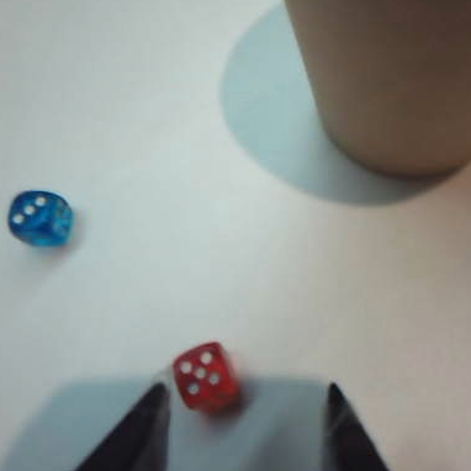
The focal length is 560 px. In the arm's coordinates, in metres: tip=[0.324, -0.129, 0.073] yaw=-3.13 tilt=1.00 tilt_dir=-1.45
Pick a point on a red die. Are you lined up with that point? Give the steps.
Red die: pixel (205, 376)
Where the gripper would land if lowered straight down: (285, 426)
Gap right in the picture ≈ -0.017 m
Gap up in the picture ≈ 0.009 m
Picture right, in the arm's axes = (cos(yaw), sin(yaw)) = (cos(-3.13), sin(-3.13)) = (-1.000, -0.012)
Picture up, in the arm's axes = (-sin(yaw), cos(yaw)) = (0.012, -1.000)
Move = gap right · picture right + gap up · picture up = -0.017 · (-1.000, -0.012) + 0.009 · (0.012, -1.000) = (0.017, -0.009) m
Target = tip + move = (0.324, -0.129) + (0.017, -0.009) = (0.341, -0.138) m
Length of the move = √(0.017² + (-0.009)²) = 0.019 m
Lined up (within 0.02 m)? 0.019 < 0.02, so yes
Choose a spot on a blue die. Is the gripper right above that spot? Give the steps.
Blue die: pixel (40, 216)
Where the gripper would land if lowered straight down: (285, 426)
Gap right in the picture ≈ -0.061 m
Gap up in the picture ≈ 0.048 m
Picture right, in the arm's axes = (cos(yaw), sin(yaw)) = (cos(-3.13), sin(-3.13)) = (-1.000, -0.012)
Picture up, in the arm's axes = (-sin(yaw), cos(yaw)) = (0.012, -1.000)
Move = gap right · picture right + gap up · picture up = -0.061 · (-1.000, -0.012) + 0.048 · (0.012, -1.000) = (0.062, -0.047) m
Target = tip + move = (0.324, -0.129) + (0.062, -0.047) = (0.386, -0.176) m
Length of the move = √(0.062² + (-0.047)²) = 0.078 m
Lined up (within 0.02 m)? 0.078 ≥ 0.02, so no
